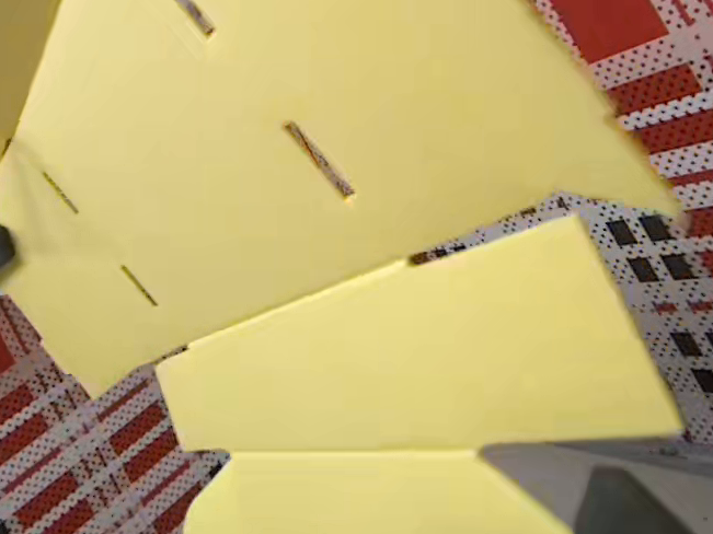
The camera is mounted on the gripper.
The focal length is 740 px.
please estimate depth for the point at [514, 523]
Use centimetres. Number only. 13.7
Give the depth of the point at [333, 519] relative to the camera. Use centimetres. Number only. 18.2
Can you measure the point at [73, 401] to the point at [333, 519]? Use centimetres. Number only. 73.1
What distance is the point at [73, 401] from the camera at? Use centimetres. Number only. 83.7
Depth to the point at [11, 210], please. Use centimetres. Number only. 29.0
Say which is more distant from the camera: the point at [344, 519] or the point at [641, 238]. point at [641, 238]
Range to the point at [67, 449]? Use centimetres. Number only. 83.2
